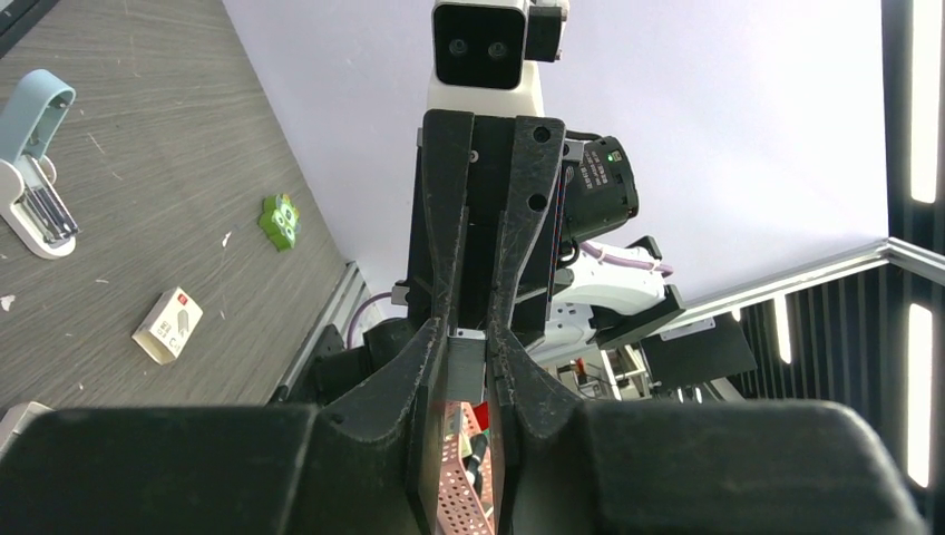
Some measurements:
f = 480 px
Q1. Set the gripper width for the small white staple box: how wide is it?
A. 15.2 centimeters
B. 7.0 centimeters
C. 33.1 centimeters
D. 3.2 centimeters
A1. D. 3.2 centimeters

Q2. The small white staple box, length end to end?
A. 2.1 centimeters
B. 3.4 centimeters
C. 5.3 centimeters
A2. C. 5.3 centimeters

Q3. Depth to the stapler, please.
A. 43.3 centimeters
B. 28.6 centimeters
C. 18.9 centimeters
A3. B. 28.6 centimeters

